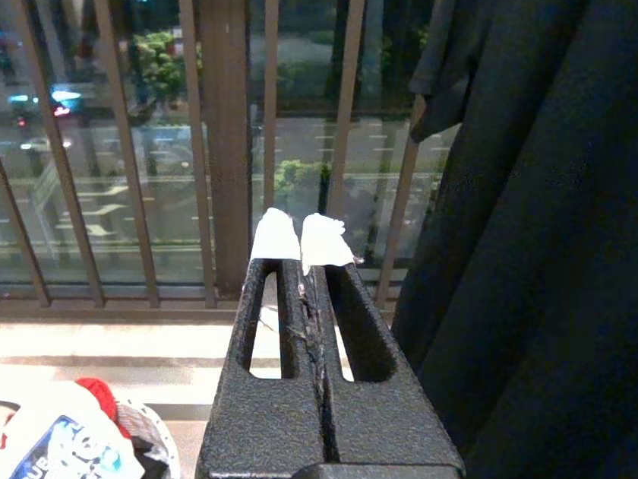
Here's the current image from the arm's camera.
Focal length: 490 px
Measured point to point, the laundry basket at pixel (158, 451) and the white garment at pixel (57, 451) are 179 millimetres apart.
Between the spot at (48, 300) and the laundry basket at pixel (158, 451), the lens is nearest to the laundry basket at pixel (158, 451).
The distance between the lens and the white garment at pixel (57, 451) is 695 millimetres.
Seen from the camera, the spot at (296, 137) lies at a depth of 912 millimetres.
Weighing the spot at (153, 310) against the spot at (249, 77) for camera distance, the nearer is the spot at (249, 77).
